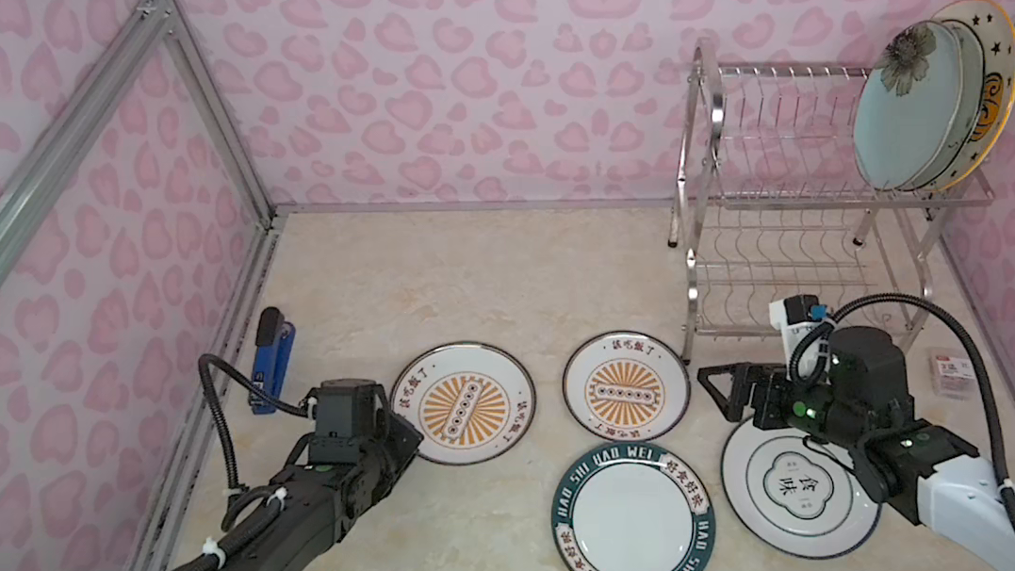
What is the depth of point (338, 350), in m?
1.049
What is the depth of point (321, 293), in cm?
112.7
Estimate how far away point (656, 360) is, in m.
1.022
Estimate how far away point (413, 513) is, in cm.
89.2
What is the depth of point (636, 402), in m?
0.983
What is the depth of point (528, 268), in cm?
114.5
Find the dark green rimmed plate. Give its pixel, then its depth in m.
(630, 525), 0.868 m
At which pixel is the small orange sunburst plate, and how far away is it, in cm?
(630, 385), 99.8 cm
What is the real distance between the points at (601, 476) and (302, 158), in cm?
72.3
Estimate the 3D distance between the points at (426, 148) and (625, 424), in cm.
55.9
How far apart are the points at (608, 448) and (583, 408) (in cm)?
7.3
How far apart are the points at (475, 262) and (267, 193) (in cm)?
40.7
